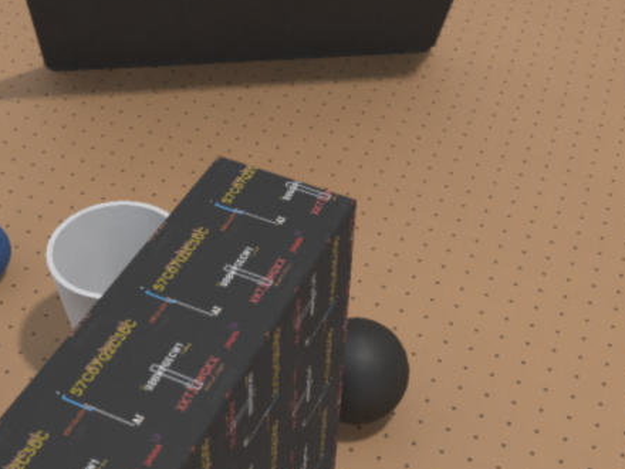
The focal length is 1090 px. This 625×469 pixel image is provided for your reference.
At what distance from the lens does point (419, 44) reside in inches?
33.56

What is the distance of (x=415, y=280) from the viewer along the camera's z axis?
680mm

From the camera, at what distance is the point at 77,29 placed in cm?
77.4

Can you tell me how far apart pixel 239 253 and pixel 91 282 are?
24.3 centimetres

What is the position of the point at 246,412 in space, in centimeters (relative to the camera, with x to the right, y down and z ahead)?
(-2.3, 6.1, 37.6)

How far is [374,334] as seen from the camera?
0.571m

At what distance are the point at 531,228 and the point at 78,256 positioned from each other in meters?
0.296

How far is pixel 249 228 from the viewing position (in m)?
0.410

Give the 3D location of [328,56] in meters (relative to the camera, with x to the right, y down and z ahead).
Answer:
(0.013, -0.139, 0.852)

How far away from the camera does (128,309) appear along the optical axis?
0.378m

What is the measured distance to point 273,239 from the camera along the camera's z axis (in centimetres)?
40.6

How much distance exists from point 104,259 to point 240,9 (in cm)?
24.1

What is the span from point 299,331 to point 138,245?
0.233 meters

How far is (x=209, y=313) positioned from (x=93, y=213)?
0.241m

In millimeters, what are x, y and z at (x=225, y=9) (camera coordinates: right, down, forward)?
(-62, -160, 769)

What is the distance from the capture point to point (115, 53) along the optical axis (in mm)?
814

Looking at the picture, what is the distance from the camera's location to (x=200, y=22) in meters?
0.783
